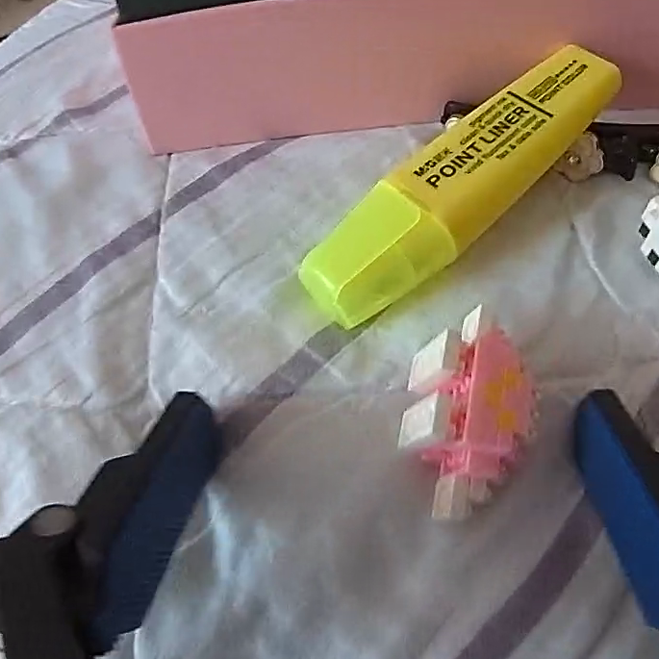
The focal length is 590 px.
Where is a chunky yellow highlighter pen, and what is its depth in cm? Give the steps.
Location: (462, 189)
Endpoints: (427, 144), (497, 220)
Apparent span = sqrt((497 - 427)^2 + (220 - 144)^2) = 103 px
Actual span: about 2.5 cm
Distance = focal length * actual span / apparent span = 590 * 2.5 / 103 = 14.3 cm
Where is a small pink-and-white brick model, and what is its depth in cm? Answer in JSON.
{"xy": [471, 429], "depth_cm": 9.6}
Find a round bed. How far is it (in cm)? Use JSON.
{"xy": [19, 342], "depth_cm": 12.5}
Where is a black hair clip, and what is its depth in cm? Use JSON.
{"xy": [616, 140], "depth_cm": 16.0}
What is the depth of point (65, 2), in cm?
24.7
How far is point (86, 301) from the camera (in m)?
0.134
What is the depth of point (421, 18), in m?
0.151
